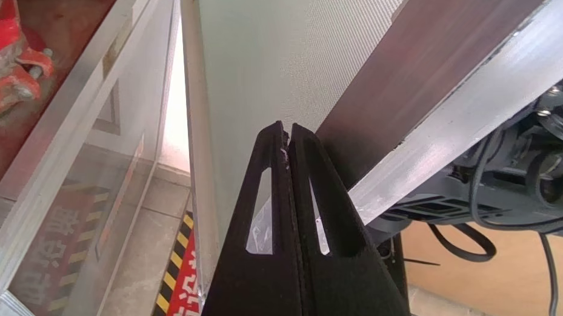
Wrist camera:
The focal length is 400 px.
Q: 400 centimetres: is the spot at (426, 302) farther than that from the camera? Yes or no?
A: no
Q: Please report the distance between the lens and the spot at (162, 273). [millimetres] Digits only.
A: 1325
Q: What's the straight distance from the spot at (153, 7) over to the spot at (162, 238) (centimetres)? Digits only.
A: 98.8
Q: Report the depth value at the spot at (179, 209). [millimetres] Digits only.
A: 1480
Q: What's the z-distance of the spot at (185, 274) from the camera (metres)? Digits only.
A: 1.352
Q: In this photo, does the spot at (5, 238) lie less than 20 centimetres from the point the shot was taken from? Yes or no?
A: no
